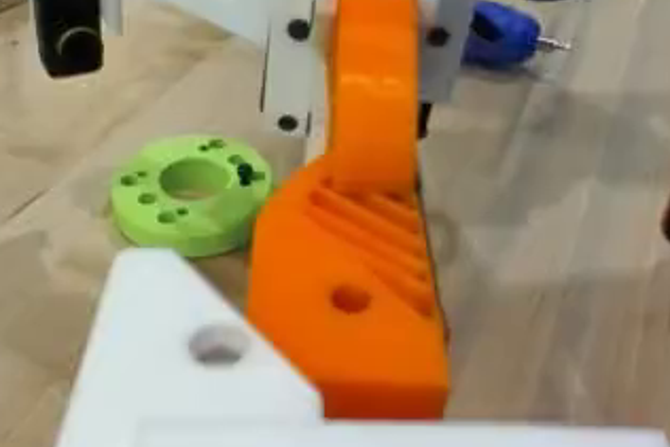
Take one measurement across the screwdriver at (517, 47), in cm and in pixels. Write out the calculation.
Physical size ≈ 3.9 cm
Edge pixels: (512, 67), (527, 13)
Size in the image = √((527 − 512)² + (67 − 13)²) = 56 px
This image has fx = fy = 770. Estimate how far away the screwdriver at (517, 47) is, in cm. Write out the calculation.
Depth = focal length × physical size ÷ size in the image = 770 × 3.9 ÷ 56 = 53.6 cm
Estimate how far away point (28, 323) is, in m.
0.362
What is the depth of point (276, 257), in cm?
16.4
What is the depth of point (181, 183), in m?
0.436
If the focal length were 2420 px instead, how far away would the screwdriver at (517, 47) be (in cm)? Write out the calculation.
Depth = focal length × physical size ÷ size in the image = 2420 × 3.9 ÷ 56 = 168.5 cm
